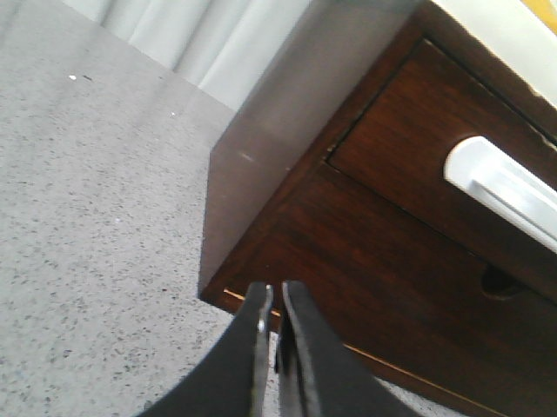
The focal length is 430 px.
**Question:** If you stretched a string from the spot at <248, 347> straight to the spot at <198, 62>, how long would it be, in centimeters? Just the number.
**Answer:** 69.8

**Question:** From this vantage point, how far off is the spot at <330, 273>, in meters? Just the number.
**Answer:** 0.266

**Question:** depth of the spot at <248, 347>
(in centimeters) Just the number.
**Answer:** 7.9

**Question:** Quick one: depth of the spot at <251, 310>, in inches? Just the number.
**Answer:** 3.7

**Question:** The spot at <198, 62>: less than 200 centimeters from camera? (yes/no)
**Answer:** Yes

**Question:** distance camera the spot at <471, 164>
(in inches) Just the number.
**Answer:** 9.5

